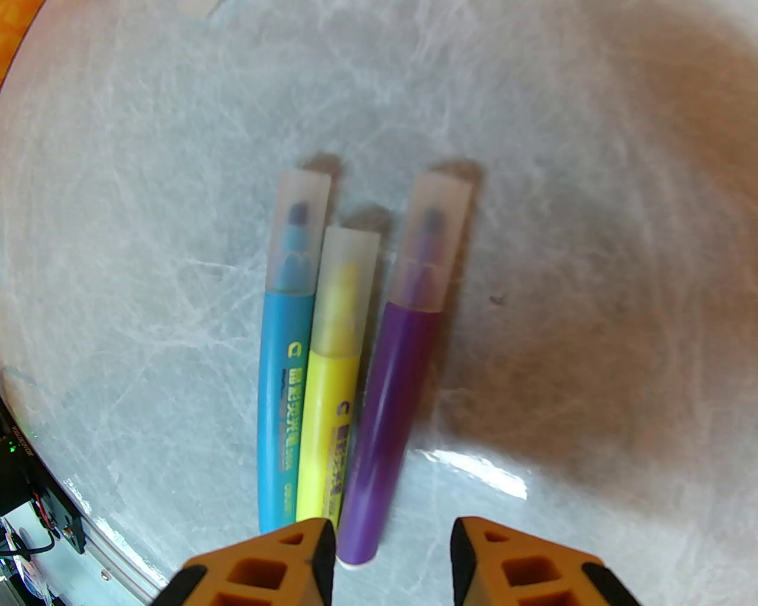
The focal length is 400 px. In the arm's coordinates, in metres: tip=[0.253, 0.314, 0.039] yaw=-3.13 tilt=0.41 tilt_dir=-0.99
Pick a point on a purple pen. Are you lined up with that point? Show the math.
Purple pen: at (440, 199)
Spot straight below the gripper: (415, 464)
Gap right in the image ≈ 0.007 m
Gap up in the image ≈ 0.081 m
Image right, in the arm's axes = (cos(yaw), sin(yaw)) = (cos(-3.13), sin(-3.13)) = (-1.000, -0.012)
Image up, in the arm's axes = (-sin(yaw), cos(yaw)) = (0.012, -1.000)
Move = gap right × image right + gap up × image up = 0.007 × (-1.000, -0.012) + 0.081 × (0.012, -1.000) = (-0.006, -0.081) m
Goal = tip + move = (0.253, 0.314) + (-0.006, -0.081) = (0.247, 0.233) m
Length of the move = √((-0.006)² + (-0.081)²) = 0.081 m
Lined up (within 0.02 m)? 0.081 ≥ 0.02, so no
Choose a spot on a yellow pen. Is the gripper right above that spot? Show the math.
Yellow pen: at (348, 257)
Spot straight below the gripper: (415, 464)
Gap right in the image ≈ -0.017 m
Gap up in the image ≈ 0.065 m
Image right, in the arm's axes = (cos(yaw), sin(yaw)) = (cos(-3.13), sin(-3.13)) = (-1.000, -0.012)
Image up, in the arm's axes = (-sin(yaw), cos(yaw)) = (0.012, -1.000)
Move = gap right × image right + gap up × image up = -0.017 × (-1.000, -0.012) + 0.065 × (0.012, -1.000) = (0.018, -0.065) m
Goal = tip + move = (0.253, 0.314) + (0.018, -0.065) = (0.271, 0.249) m
Length of the move = √(0.018² + (-0.065)²) = 0.067 m
Lined up (within 0.02 m)? 0.067 ≥ 0.02, so no
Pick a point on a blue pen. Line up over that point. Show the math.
Blue pen: at (304, 192)
Spot straight below the gripper: (415, 464)
Gap right in the image ≈ -0.034 m
Gap up in the image ≈ 0.085 m
Image right, in the arm's axes = (cos(yaw), sin(yaw)) = (cos(-3.13), sin(-3.13)) = (-1.000, -0.012)
Image up, in the arm's axes = (-sin(yaw), cos(yaw)) = (0.012, -1.000)
Move = gap right × image right + gap up × image up = -0.034 × (-1.000, -0.012) + 0.085 × (0.012, -1.000) = (0.035, -0.085) m
Goal = tip + move = (0.253, 0.314) + (0.035, -0.085) = (0.288, 0.229) m
Length of the move = √(0.035² + (-0.085)²) = 0.092 m
Lined up already (within 0.02 m)? 0.092 ≥ 0.02, so no
